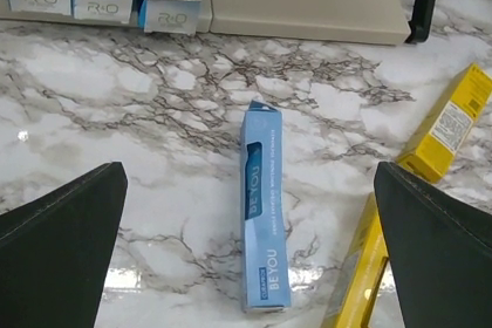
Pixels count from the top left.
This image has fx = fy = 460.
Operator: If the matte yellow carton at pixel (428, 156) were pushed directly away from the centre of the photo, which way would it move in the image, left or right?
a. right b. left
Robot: a.
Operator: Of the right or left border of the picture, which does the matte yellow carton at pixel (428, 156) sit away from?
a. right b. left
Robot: b.
